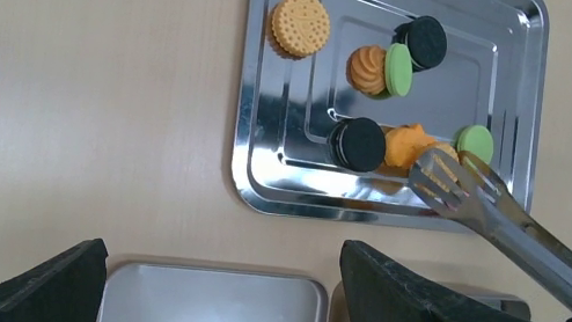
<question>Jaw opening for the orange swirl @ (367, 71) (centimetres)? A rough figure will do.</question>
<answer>3 centimetres</answer>
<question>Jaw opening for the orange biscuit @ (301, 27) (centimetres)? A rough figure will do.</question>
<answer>5 centimetres</answer>
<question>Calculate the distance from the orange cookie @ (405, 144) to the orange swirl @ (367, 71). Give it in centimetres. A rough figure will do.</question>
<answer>7 centimetres</answer>
